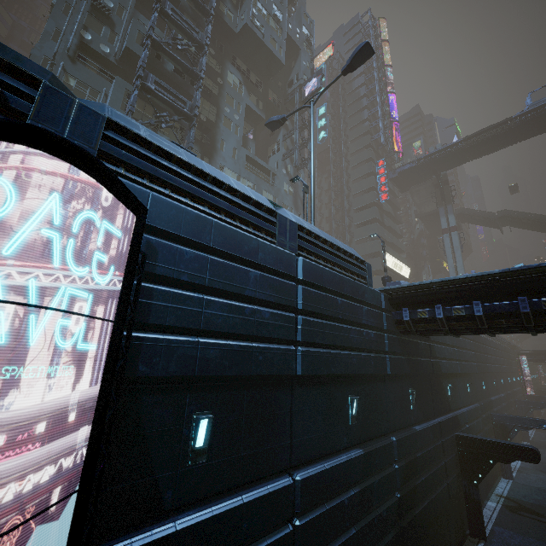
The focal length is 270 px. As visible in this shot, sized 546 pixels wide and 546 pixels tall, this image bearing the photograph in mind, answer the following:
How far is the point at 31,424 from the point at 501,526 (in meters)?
24.1

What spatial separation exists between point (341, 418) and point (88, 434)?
7.56 m

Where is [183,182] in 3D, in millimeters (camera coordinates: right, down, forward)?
(-2137, -2157, 6543)

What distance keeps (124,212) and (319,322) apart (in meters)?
6.25

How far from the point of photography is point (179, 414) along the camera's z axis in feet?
17.5

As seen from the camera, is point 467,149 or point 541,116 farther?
point 467,149

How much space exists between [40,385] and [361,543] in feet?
32.1

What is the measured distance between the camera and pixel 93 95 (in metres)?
19.2

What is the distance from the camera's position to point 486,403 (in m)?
24.0

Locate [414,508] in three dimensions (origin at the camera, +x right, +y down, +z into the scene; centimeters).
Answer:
(566, 943, 1095)

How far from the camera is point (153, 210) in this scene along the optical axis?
18.1 ft

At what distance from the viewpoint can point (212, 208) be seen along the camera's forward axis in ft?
24.2

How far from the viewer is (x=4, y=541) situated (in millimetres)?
3486

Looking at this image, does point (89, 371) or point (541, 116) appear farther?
point (541, 116)

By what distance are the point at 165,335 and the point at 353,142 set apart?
57.1m

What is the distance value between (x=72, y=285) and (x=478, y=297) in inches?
508

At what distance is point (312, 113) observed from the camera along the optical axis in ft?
58.4

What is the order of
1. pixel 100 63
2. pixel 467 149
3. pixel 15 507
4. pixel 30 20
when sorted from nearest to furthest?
pixel 15 507, pixel 100 63, pixel 467 149, pixel 30 20

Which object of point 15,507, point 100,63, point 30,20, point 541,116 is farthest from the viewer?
point 30,20

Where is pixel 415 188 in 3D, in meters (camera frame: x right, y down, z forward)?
(27.79, -16.34, 53.09)

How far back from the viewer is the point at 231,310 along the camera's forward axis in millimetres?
6418

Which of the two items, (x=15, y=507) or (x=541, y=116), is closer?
(x=15, y=507)

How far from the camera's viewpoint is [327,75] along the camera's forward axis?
5869cm
